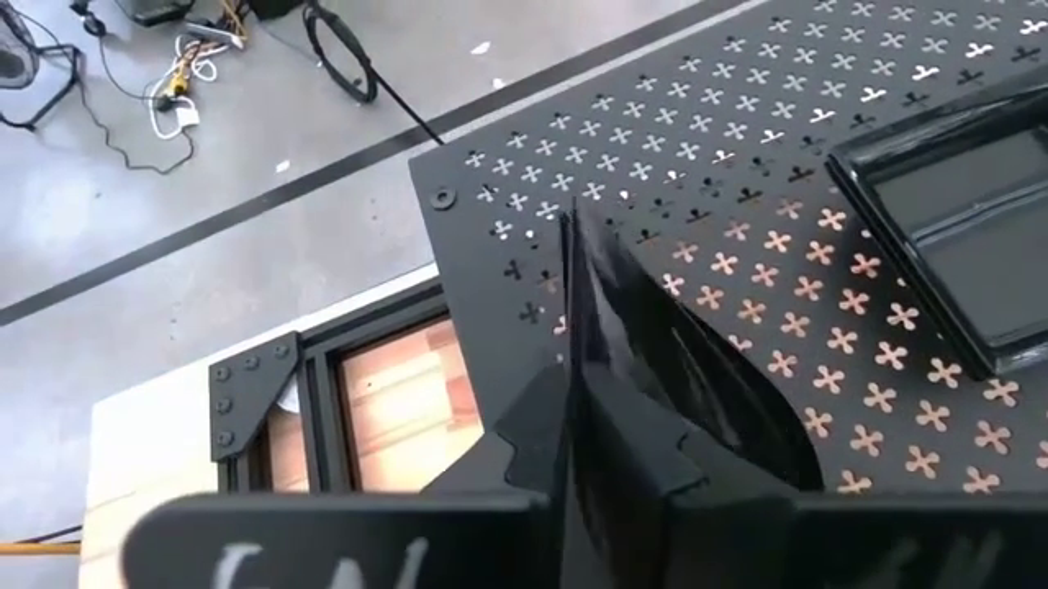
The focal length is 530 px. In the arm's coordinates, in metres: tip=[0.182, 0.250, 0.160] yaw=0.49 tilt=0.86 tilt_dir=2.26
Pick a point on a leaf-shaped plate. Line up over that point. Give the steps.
Leaf-shaped plate: pixel (688, 377)
Where the gripper would land: (598, 432)
Offset right in the picture ≈ 0.024 m
Offset up in the picture ≈ 0.007 m
Picture right, in the arm's axes = (cos(yaw), sin(yaw)) = (cos(0.49), sin(0.49)) = (0.882, 0.471)
Picture up, in the arm's axes = (-sin(yaw), cos(yaw)) = (-0.471, 0.882)
Move = offset right · picture right + offset up · picture up = 0.024 · (0.882, 0.471) + 0.007 · (-0.471, 0.882) = (0.018, 0.017) m
Goal = tip + move = (0.182, 0.250) + (0.018, 0.017) = (0.200, 0.267) m
Distance to move = √(0.018² + 0.017²) = 0.025 m
Lined up before the move (within 0.02 m)? 0.025 ≥ 0.02, so no
